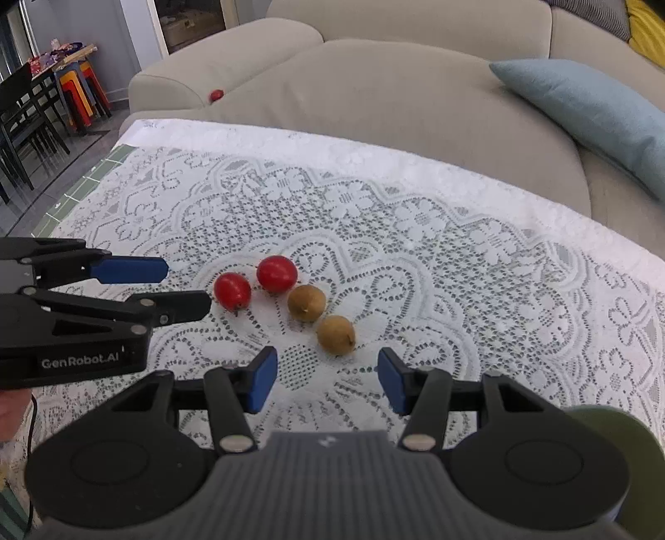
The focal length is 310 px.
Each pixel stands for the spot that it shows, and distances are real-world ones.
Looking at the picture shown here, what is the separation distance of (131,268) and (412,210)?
25.1cm

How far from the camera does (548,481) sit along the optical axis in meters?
0.04

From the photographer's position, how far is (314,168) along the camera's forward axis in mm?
347

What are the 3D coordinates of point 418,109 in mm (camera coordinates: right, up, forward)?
(140, 266, 421)

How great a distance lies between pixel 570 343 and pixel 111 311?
1.034 feet

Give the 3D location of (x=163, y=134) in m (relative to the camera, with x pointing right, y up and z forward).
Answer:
(-0.299, 0.263, 0.459)

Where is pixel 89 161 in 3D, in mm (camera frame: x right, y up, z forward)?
(-1479, 736, 1400)

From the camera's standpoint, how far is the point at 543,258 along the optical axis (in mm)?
251

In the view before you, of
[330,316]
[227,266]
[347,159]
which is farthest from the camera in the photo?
[347,159]

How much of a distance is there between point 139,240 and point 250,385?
0.29m

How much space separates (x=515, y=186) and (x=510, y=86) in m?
0.29

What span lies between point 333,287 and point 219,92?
0.59 m

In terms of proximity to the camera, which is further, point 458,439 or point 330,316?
point 330,316

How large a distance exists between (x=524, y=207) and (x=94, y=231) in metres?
0.53

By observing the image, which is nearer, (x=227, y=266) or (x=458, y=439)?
(x=458, y=439)

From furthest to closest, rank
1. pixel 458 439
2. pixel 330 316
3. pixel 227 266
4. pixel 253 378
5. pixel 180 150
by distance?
pixel 180 150
pixel 227 266
pixel 330 316
pixel 458 439
pixel 253 378

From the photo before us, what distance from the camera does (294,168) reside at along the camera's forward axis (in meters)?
0.35

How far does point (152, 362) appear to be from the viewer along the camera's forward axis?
0.728 feet

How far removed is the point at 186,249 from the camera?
0.952 feet

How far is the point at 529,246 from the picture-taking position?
261 mm

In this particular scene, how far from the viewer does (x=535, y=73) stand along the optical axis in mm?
368

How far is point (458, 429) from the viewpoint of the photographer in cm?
17.4

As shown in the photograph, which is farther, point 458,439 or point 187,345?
point 187,345
